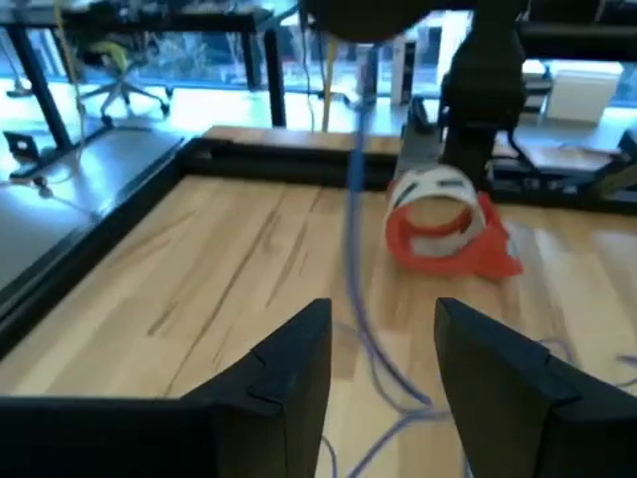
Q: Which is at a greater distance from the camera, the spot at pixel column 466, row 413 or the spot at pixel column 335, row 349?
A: Between the spot at pixel column 466, row 413 and the spot at pixel column 335, row 349, the object deeper in the scene is the spot at pixel column 335, row 349.
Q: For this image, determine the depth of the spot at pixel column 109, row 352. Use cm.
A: The spot at pixel column 109, row 352 appears at a camera distance of 34.3 centimeters.
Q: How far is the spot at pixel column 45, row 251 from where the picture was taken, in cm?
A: Judging by eye, the spot at pixel column 45, row 251 is 185.0 centimeters from the camera.
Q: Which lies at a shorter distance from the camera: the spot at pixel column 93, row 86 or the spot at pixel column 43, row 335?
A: In this photo, of the spot at pixel column 93, row 86 and the spot at pixel column 43, row 335, the one closer to the camera is the spot at pixel column 43, row 335.
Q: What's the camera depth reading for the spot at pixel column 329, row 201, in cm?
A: The spot at pixel column 329, row 201 has a depth from the camera of 51.7 centimeters.
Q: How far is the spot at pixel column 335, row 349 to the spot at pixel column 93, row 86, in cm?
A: As the crow flies, the spot at pixel column 335, row 349 to the spot at pixel column 93, row 86 is 328.6 centimeters.
